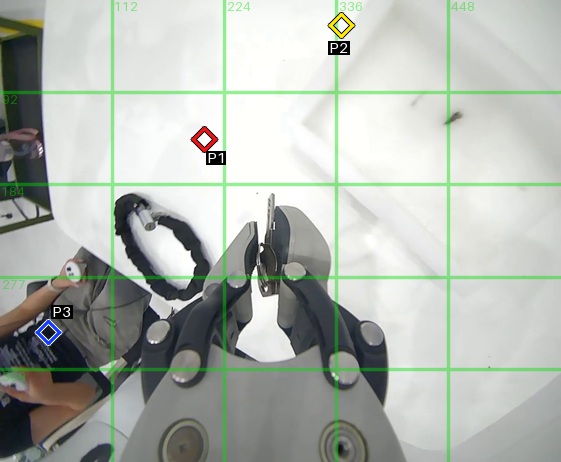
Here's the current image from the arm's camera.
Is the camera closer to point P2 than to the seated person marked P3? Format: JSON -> {"answer": true}
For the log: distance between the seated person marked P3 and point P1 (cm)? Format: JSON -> {"answer_cm": 97.2}
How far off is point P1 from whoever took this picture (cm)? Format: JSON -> {"answer_cm": 29.9}
